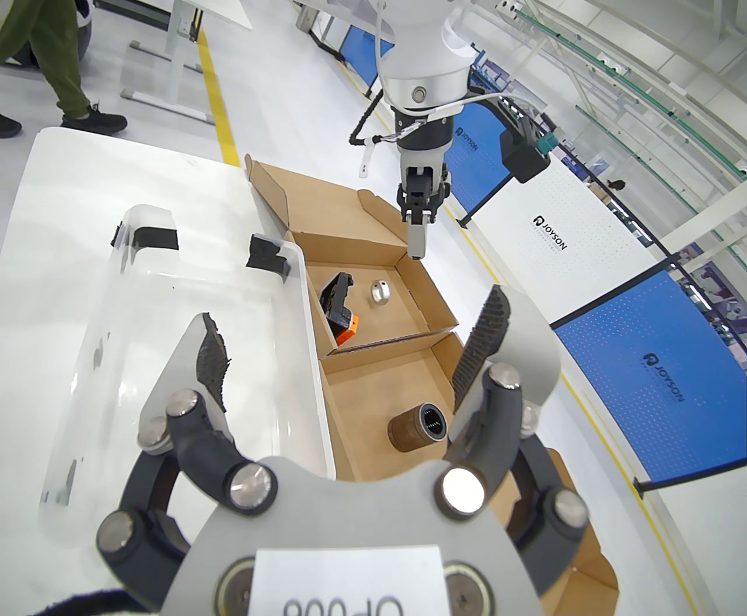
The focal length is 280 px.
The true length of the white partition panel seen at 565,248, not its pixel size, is 1316 millimeters.
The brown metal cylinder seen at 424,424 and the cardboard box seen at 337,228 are 379 millimeters apart.
